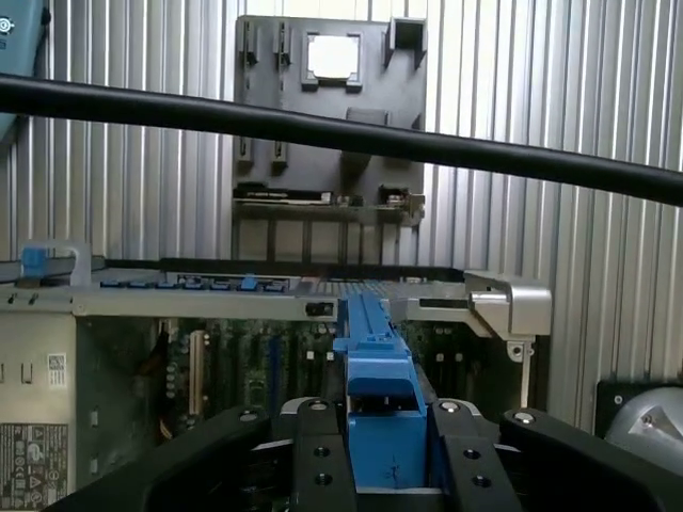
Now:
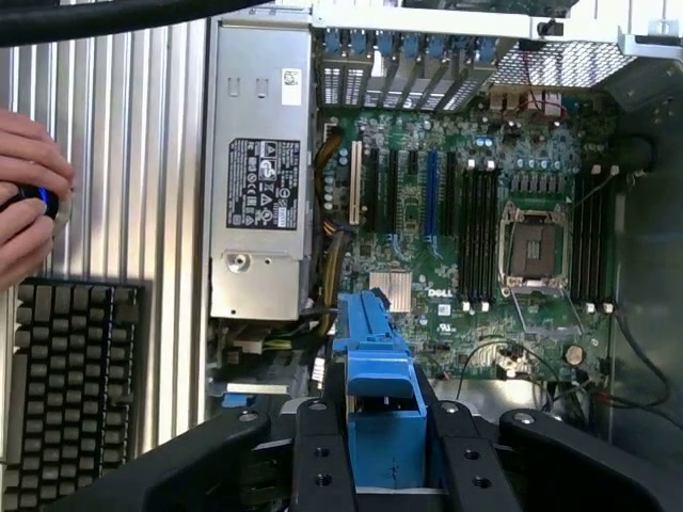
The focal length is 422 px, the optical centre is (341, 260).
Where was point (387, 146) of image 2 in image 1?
[231, 332]
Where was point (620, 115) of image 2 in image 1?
hidden
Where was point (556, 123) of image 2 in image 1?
hidden
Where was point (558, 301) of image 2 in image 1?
hidden
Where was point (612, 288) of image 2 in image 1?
hidden
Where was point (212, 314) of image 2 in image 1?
out of view
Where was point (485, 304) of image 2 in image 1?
hidden
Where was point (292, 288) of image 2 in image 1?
out of view
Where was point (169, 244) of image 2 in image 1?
hidden
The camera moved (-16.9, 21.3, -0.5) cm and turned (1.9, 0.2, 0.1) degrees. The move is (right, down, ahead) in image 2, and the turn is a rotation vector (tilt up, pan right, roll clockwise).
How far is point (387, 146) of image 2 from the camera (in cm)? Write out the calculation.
Same point in image 1: (231, 332)
Lens distortion: small
With the camera's turn undone = (231, 332) rotated by (-1.9, -0.2, -0.1) degrees = (229, 347)
Parallax in y = 347 − 146 = 201 px
Pixels from centre = 347 − 260 = 87 px
Depth = (focal length × move down − pixels from centre × move ahead) ÷ parallax = (422 × 21.3 − 87 × (-0.5)) ÷ 201 = (8988.6 − (-43.5)) ÷ 201 = 9032.1 ÷ 201 = 44.9 cm
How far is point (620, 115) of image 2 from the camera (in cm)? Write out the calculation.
Same point in image 1: hidden, so can't triangulate
Estimated depth ≈ 45.2 cm
